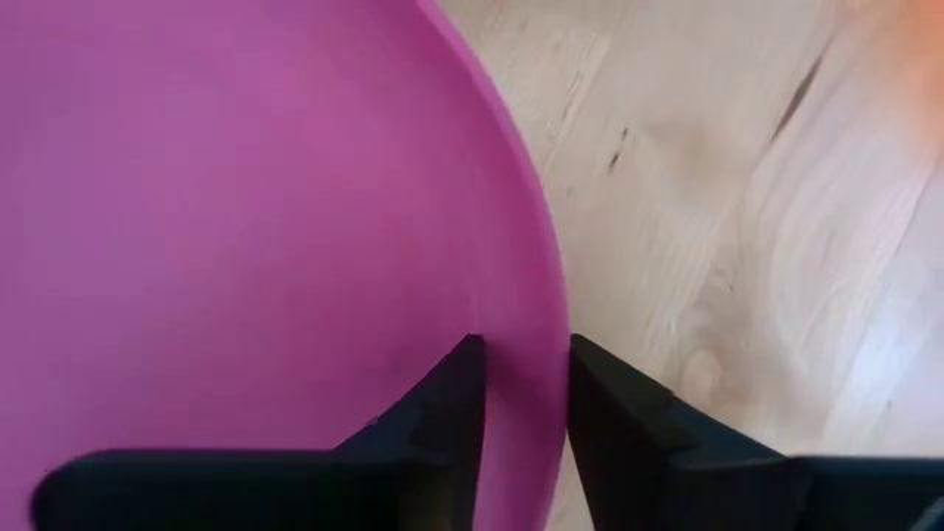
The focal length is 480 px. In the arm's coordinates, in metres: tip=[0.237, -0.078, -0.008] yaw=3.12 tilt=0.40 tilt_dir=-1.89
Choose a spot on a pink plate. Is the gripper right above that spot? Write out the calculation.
Pink plate: at (273, 213)
Where the gripper would land: (520, 353)
Error right in the image ≈ -0.055 m
Error up in the image ≈ 0.031 m
Image right, in the arm's axes = (cos(yaw), sin(yaw)) = (cos(3.12), sin(3.12)) = (-1.000, 0.022)
Image up, in the arm's axes = (-sin(yaw), cos(yaw)) = (-0.022, -1.000)
Move = error right × image right + error up × image up = -0.055 × (-1.000, 0.022) + 0.031 × (-0.022, -1.000) = (0.054, -0.032) m
Target = tip + move = (0.237, -0.078) + (0.054, -0.032) = (0.291, -0.110) m
Length of the move = √(0.054² + (-0.032)²) = 0.063 m
Lined up (within 0.02 m)? 0.063 ≥ 0.02, so no
